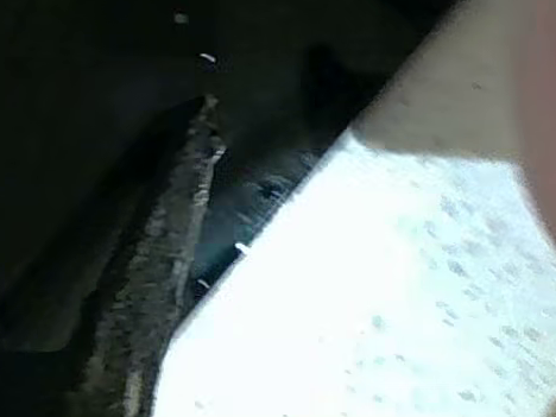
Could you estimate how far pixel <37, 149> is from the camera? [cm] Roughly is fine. 20 cm.
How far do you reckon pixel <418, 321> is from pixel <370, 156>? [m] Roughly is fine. 0.04 m.
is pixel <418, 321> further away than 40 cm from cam Nope.
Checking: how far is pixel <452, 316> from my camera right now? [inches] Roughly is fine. 8 in.
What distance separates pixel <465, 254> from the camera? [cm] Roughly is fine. 19 cm.
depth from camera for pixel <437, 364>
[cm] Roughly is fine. 20 cm.
